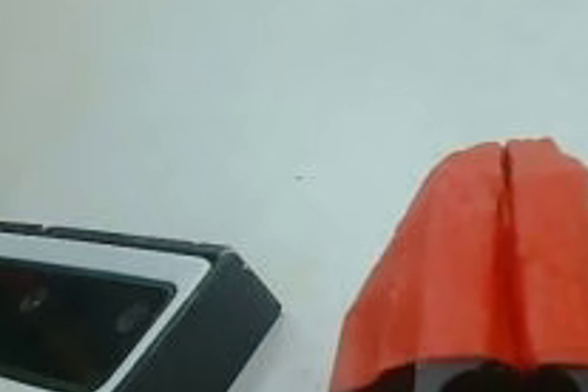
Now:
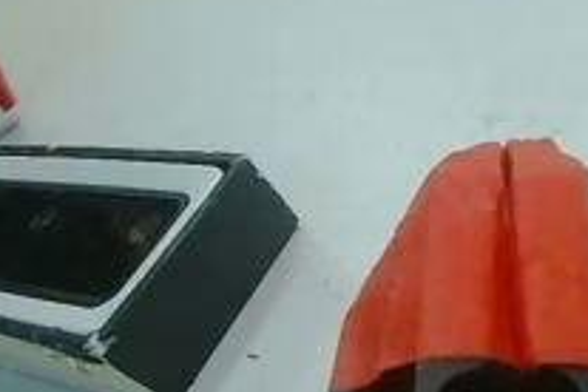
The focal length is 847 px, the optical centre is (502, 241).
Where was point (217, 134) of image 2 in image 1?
[206, 212]
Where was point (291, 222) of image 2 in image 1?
[274, 310]
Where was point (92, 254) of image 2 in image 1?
[81, 342]
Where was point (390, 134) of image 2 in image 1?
[373, 223]
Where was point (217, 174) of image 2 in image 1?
[204, 266]
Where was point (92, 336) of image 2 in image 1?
out of view
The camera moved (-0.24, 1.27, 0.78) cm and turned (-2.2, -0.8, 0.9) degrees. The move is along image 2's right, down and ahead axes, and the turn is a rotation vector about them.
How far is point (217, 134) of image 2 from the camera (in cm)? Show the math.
Same point in image 1: (206, 212)
Lens distortion: small
With the camera's turn undone = (206, 212) rotated by (2.2, 0.8, -0.9) degrees = (218, 184)
Disparity in y = 184 - 134 = 50 px
Pixels from centre = 184 - 241 = -57 px
Depth = (focal length × move down - pixels from centre × move ahead) / disparity = (847 × 1.27 - (-57) × 0.78) / 50 = (1075.69 - (-44.46)) / 50 = 1120.15 / 50 = 22.4 cm
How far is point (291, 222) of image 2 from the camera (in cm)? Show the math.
Same point in image 1: (274, 310)
Lens distortion: small
With the camera's turn undone = (274, 310) rotated by (2.2, 0.8, -0.9) degrees = (288, 281)
Disparity in y = 281 - 222 = 59 px
Pixels from centre = 281 - 241 = 40 px
Depth = (focal length × move down - pixels from centre × move ahead) / disparity = (847 × 1.27 - 40 × 0.78) / 59 = (1075.69 - 31.2) / 59 = 1044.49 / 59 = 17.7 cm
